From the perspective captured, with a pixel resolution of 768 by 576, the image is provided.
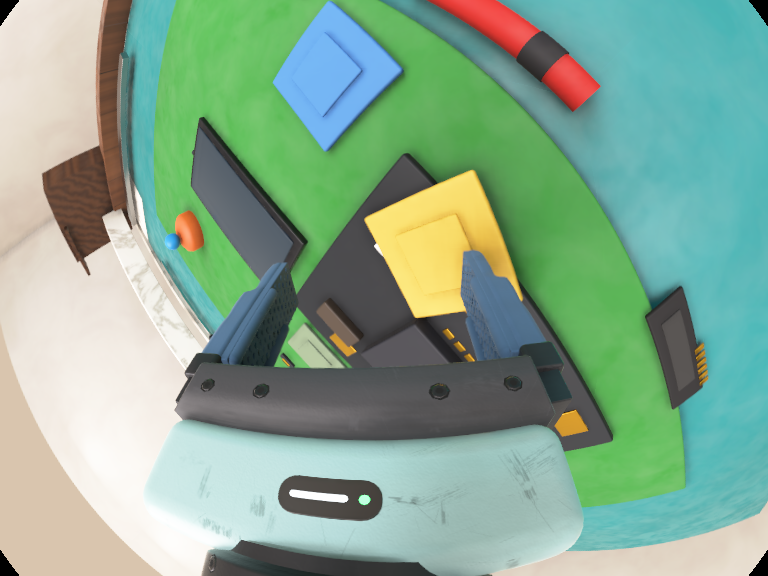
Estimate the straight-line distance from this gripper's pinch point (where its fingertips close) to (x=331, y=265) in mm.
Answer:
98

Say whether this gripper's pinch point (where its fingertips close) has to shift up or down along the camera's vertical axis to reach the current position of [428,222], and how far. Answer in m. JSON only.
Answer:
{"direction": "up", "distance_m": 0.034}

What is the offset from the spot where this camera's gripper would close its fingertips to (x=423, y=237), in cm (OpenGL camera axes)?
(2.9, 2.5, -1.5)

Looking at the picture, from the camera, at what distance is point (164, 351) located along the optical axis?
1.202 m

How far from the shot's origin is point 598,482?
211 millimetres

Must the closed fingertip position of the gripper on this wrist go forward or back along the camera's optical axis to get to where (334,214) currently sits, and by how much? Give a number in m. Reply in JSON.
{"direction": "forward", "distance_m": 0.067}

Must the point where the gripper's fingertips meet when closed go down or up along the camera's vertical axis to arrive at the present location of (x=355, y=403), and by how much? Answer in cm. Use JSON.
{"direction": "down", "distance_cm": 3.1}

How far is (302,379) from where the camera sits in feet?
0.213

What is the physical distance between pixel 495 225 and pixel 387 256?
79 millimetres

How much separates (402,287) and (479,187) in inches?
3.62

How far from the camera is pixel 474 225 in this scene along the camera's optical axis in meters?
0.149

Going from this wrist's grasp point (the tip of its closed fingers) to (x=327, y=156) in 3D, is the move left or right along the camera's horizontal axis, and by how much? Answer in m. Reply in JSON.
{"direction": "left", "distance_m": 0.038}

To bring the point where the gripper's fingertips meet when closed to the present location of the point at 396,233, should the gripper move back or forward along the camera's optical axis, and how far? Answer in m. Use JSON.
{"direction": "forward", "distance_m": 0.027}

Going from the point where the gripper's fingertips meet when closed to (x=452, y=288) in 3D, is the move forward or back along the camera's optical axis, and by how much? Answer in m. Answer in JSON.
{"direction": "forward", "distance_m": 0.023}

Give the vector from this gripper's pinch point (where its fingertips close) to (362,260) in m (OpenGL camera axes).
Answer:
(-0.012, 0.016, -0.065)

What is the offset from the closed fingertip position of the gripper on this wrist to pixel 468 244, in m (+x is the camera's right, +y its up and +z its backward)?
(0.053, 0.020, -0.001)

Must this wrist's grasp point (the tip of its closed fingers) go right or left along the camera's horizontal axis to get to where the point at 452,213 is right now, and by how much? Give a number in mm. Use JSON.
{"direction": "right", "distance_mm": 44}

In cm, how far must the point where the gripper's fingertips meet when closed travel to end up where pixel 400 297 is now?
6.8

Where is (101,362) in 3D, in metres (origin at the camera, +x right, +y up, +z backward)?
(-1.544, -0.407, -0.931)

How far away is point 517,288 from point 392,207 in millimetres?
92
